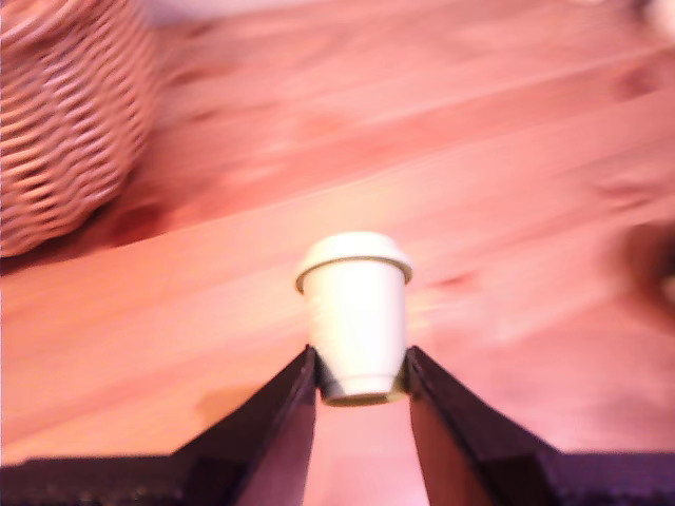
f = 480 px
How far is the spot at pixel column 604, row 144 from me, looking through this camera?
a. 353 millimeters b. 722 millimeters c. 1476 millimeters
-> a. 353 millimeters
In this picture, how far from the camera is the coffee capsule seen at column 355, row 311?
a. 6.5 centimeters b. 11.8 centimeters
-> b. 11.8 centimeters
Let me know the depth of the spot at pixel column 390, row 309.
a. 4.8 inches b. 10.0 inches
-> a. 4.8 inches
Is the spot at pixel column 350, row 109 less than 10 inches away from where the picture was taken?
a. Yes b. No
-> b. No
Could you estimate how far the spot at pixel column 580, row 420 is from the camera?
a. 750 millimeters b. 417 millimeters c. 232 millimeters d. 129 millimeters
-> c. 232 millimeters
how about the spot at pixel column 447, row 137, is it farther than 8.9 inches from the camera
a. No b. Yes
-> b. Yes
